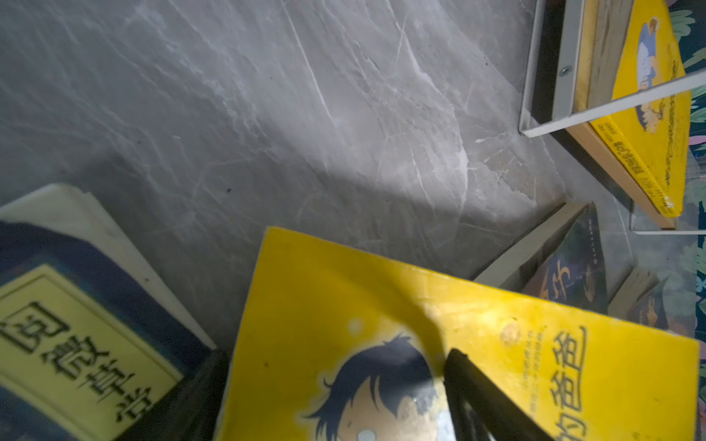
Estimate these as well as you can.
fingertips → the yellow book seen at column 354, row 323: 2.2 centimetres.
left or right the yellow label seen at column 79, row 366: Left.
